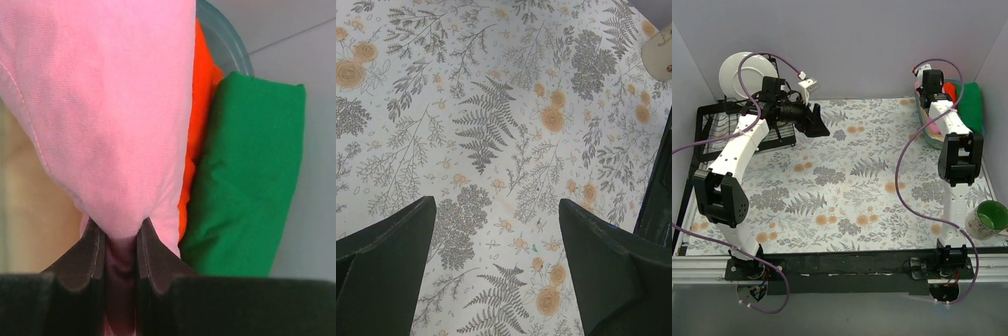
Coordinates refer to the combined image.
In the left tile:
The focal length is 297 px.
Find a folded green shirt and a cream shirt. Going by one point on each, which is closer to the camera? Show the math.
Folded green shirt: pixel (249, 174), depth ≈ 23.0 cm
Cream shirt: pixel (29, 211), depth ≈ 17.6 cm
Comparison: 17.6 < 23.0
Answer: cream shirt
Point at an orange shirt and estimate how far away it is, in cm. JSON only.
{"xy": [203, 84], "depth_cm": 22.9}
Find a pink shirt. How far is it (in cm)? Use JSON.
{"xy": [103, 114], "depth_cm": 11.0}
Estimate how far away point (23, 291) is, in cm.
3.4
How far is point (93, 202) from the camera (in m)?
0.115
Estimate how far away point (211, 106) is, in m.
0.239
